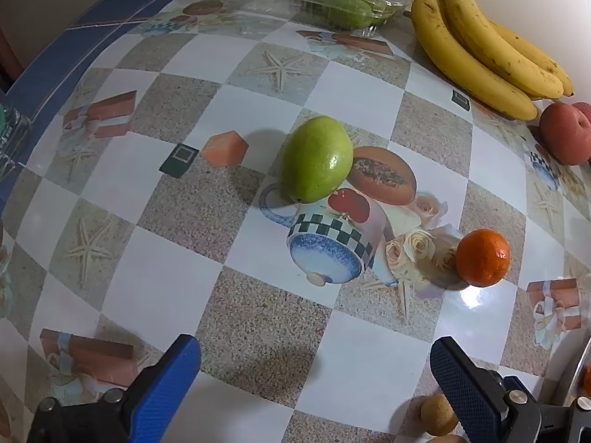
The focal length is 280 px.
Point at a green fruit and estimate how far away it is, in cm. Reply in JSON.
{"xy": [316, 159], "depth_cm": 13.6}
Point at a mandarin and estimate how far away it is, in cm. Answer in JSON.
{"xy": [483, 257], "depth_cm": 13.8}
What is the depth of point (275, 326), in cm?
14.8
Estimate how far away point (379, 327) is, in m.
0.154
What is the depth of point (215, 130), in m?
0.169
